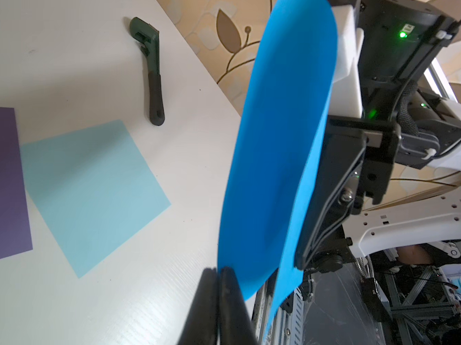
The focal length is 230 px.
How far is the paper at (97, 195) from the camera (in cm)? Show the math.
Actual size ≈ 14.3 cm
Endpoints: (61, 134), (124, 241)
Apparent size = √((124 - 61)² + (241 - 134)²) = 124 px
Distance from the camera = focal length · actual size / apparent size = 230 · 14.3 / 124 = 26.5 cm
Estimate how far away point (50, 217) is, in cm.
23.9
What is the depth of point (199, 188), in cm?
41.2
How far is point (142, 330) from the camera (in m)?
0.256
